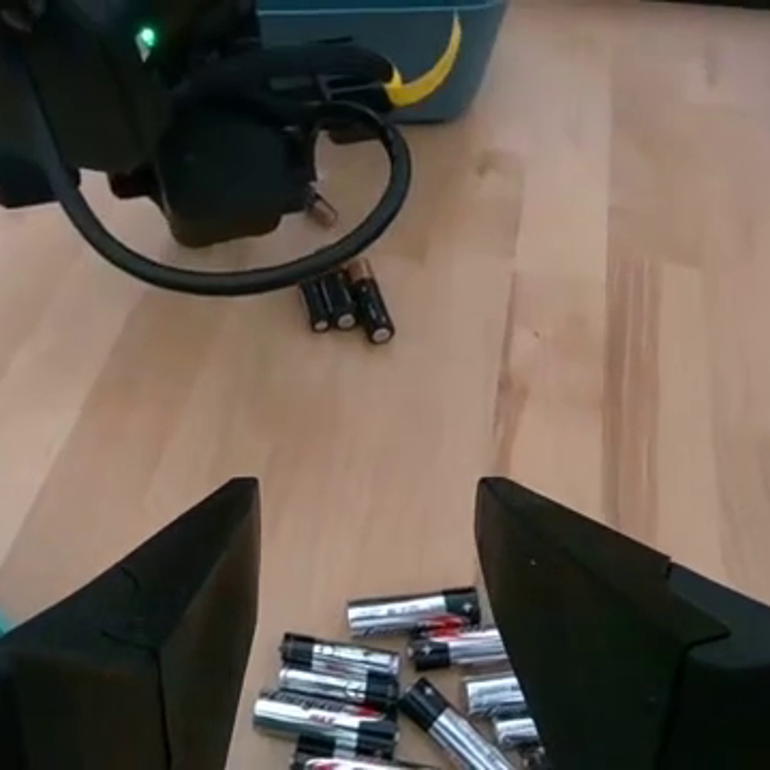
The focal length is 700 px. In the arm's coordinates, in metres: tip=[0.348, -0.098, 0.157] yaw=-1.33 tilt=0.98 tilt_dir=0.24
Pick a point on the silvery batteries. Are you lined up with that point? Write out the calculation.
Silvery batteries: pixel (388, 689)
Going straight down, the gripper lands at: (338, 716)
Gap right in the picture ~ 0.018 m
Gap up in the picture ~ 0.009 m
Picture right, in the arm's axes = (cos(yaw), sin(yaw)) = (cos(-1.33), sin(-1.33)) = (0.238, -0.971)
Picture up, in the arm's axes = (-sin(yaw), cos(yaw)) = (0.971, 0.238)
Move = gap right * picture right + gap up * picture up = 0.018 * (0.238, -0.971) + 0.009 * (0.971, 0.238) = (0.013, -0.015) m
New position = tip + move = (0.348, -0.098) + (0.013, -0.015) = (0.361, -0.113) m
Distance to move = sqrt(0.013**2 + (-0.015)**2) = 0.01985 m
Lined up (within 0.02 m)? 0.01985 < 0.02, so yes
